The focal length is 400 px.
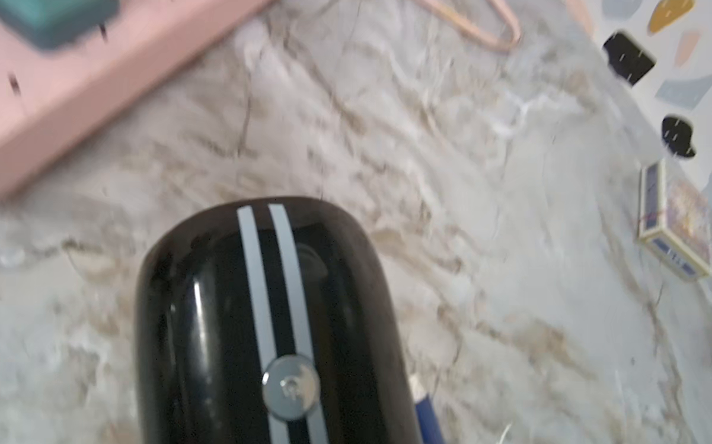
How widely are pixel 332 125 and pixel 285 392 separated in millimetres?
199

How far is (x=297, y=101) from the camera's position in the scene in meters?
0.241

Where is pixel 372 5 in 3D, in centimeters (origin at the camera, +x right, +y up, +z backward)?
(0.9, 15.3, -31.7)

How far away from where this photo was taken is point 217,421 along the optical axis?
2.53 inches

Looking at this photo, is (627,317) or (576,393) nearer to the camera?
(576,393)

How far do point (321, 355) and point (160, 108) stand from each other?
0.561ft

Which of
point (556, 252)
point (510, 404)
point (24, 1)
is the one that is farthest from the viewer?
point (556, 252)

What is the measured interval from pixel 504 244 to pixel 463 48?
0.165m

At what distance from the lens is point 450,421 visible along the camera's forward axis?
212 mm

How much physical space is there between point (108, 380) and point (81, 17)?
0.134m

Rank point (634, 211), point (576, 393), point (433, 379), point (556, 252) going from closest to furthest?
point (433, 379)
point (576, 393)
point (556, 252)
point (634, 211)

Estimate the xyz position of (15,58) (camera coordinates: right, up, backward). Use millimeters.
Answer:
(-129, 58, -134)

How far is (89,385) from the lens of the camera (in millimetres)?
134

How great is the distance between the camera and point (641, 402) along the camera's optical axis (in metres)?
0.297

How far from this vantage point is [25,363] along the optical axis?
0.412 ft

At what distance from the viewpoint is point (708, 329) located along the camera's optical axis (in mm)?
379

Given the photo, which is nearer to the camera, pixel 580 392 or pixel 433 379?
pixel 433 379

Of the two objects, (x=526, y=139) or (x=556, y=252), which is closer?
(x=556, y=252)

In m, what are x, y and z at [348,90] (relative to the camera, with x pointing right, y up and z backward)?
(-0.008, 0.080, -0.267)

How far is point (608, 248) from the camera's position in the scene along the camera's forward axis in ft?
1.146

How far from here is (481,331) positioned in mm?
247

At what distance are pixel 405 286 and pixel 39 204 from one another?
0.601ft
